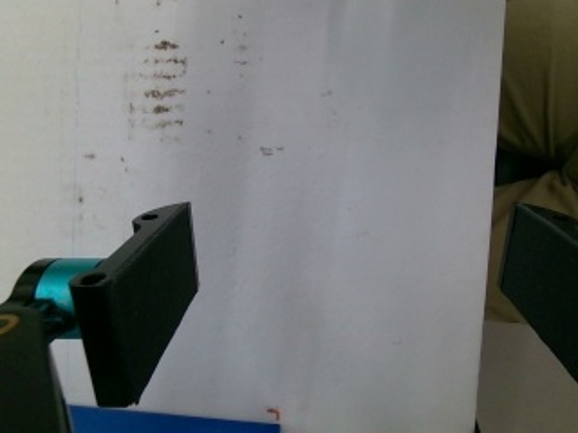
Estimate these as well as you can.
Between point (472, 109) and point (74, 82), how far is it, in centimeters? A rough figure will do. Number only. 28
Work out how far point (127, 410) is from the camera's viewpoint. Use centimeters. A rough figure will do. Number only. 28
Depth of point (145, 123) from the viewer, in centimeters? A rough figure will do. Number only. 28
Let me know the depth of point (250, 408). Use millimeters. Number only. 277
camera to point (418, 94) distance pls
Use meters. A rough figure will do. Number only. 0.27
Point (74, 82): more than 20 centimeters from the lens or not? Yes.
